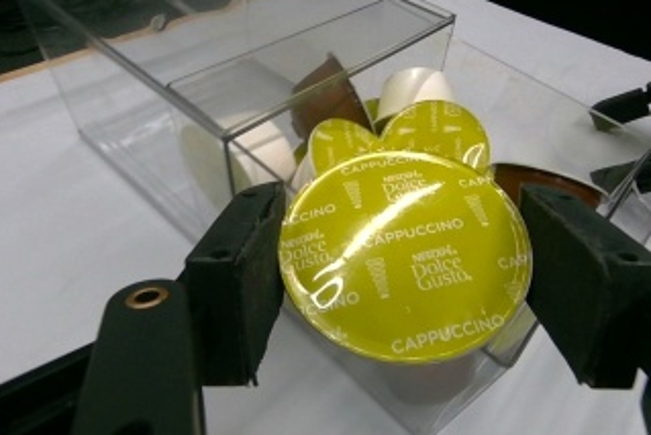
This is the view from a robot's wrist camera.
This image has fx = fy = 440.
- the yellow-lidded Dolce Gusto cappuccino capsule at (407, 246) span across: 50 millimetres
- lens-to-yellow-lidded Dolce Gusto cappuccino capsule at (407, 246) distance: 90 millimetres
